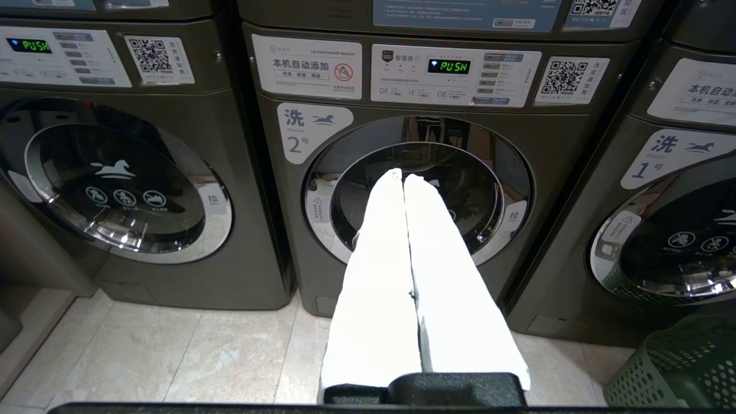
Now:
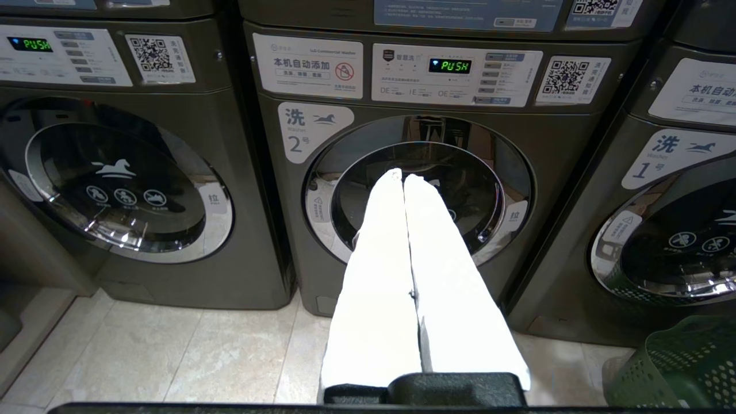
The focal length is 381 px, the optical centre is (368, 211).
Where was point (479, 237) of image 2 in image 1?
[479, 237]
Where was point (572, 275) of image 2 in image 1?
[571, 275]
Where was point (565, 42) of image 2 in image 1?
[564, 42]
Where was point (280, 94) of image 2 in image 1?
[279, 94]
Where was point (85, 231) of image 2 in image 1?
[84, 232]
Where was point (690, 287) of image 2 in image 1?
[689, 287]
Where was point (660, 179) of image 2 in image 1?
[659, 178]
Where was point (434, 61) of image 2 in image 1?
[433, 61]
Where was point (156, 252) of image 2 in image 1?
[156, 253]
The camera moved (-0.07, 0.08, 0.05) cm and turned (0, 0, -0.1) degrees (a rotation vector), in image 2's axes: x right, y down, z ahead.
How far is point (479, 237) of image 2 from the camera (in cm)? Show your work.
Match in image 1: (479, 237)
Lens distortion: small
Without the rotation = (479, 237) rotated by (0, 0, 0.1) degrees = (479, 237)
Disparity in x = 479 - 479 = 0 px, too small to triangulate
Depth by eye ≈ 96.4 cm
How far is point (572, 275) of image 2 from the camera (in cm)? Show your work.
Match in image 1: (571, 275)
Lens distortion: small
Without the rotation = (571, 275) rotated by (0, 0, 0.1) degrees = (571, 275)
Disparity in x = 571 - 572 = -1 px, too small to triangulate
Depth by eye ≈ 101.9 cm
